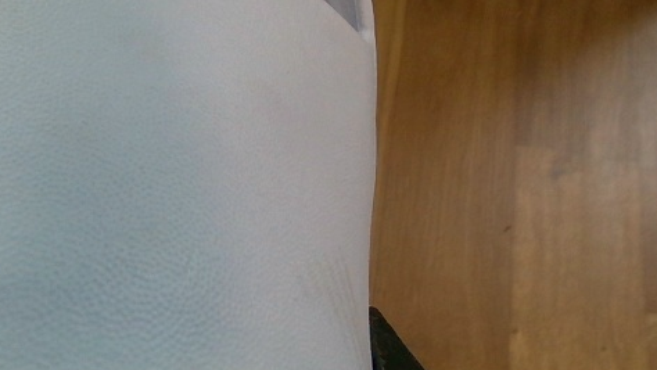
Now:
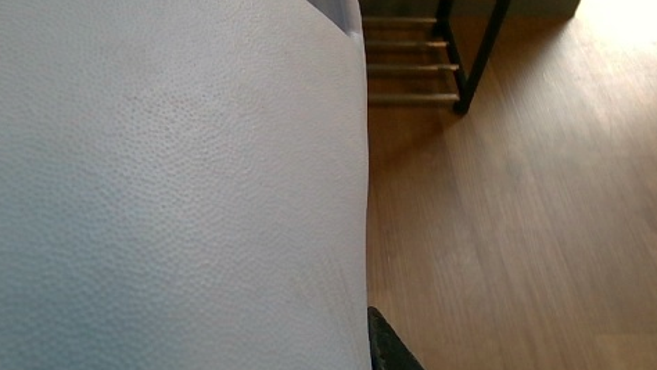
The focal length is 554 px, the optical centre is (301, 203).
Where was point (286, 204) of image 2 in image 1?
moved
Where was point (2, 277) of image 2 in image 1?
moved
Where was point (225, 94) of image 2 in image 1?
moved
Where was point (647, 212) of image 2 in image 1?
out of view
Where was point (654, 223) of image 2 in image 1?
out of view
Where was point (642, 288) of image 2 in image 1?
out of view
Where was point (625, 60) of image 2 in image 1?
out of view
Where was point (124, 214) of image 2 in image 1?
moved
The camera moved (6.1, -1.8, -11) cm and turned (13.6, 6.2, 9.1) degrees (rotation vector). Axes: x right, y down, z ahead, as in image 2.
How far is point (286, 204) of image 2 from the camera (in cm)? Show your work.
In image 1: it moved, so can't triangulate
Depth ~ 6.6 cm
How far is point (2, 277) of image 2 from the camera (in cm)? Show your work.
In image 1: it moved, so can't triangulate
Depth ~ 5.3 cm
